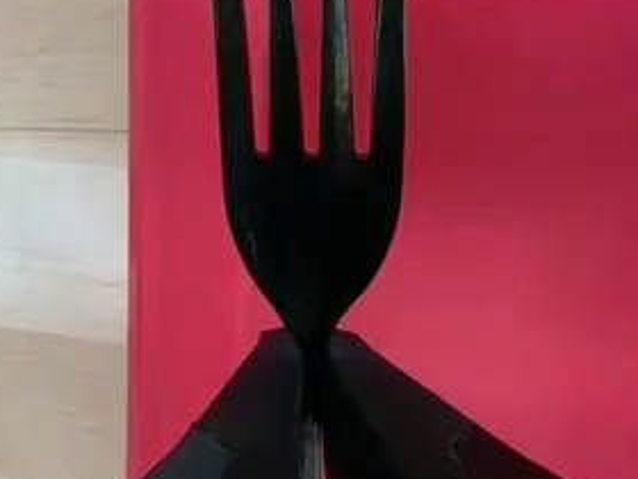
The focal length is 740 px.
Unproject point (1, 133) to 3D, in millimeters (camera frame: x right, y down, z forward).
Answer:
(-75, -25, 169)

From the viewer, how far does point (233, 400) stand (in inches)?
3.19

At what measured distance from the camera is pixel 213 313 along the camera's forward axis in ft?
0.586

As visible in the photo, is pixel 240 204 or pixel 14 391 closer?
pixel 240 204

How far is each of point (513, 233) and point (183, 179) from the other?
0.247ft

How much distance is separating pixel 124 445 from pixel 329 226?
0.117 metres

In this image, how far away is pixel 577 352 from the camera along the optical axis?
17.6cm

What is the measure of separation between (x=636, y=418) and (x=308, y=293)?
114mm

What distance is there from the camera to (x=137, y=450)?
18.9 centimetres

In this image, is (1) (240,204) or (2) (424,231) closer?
(1) (240,204)

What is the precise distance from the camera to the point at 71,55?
163 millimetres

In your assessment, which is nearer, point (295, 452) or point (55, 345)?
point (295, 452)

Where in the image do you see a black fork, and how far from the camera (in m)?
[311, 222], 0.100 m

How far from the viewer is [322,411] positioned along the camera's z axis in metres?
0.095

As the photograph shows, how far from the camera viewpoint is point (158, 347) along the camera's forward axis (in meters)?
0.181

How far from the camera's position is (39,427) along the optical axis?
0.190 metres

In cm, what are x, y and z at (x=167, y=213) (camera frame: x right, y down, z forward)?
(-3.6, -0.6, 17.2)

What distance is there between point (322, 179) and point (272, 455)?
0.137ft
